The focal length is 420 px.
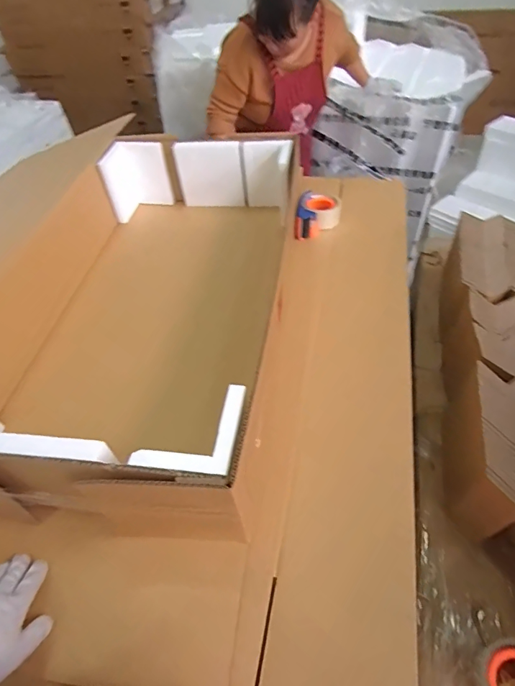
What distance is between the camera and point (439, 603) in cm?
60.6

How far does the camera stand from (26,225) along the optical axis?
1140 mm

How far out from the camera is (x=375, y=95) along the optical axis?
5.177ft

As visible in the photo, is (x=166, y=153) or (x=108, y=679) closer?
(x=108, y=679)

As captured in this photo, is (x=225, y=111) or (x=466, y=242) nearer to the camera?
(x=466, y=242)

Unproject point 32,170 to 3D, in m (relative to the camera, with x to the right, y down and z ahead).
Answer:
(-0.692, -0.530, 1.300)

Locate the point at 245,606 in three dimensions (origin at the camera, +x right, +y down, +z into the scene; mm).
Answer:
(-15, 330, 528)

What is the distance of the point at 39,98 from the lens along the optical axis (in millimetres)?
2325

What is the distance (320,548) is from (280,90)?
1.309 metres

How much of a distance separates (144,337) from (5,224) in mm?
695

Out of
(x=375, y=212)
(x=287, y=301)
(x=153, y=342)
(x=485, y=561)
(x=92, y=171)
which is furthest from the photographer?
(x=375, y=212)

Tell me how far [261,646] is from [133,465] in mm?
269

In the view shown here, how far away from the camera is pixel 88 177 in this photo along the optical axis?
1.020 metres

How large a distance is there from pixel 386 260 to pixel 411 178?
0.937 meters

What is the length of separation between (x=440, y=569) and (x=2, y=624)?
581mm

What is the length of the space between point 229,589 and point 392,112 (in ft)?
5.497

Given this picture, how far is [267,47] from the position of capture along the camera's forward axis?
121.8 centimetres

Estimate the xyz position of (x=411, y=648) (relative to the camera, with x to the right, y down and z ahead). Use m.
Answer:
(0.180, 0.357, 0.492)

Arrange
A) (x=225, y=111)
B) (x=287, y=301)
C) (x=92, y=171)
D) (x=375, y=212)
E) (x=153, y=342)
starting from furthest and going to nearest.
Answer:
1. (x=225, y=111)
2. (x=375, y=212)
3. (x=92, y=171)
4. (x=287, y=301)
5. (x=153, y=342)

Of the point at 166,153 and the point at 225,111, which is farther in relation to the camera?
the point at 225,111

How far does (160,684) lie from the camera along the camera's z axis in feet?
1.617

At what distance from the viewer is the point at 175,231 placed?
43.04 inches

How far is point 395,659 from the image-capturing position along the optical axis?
0.488 meters
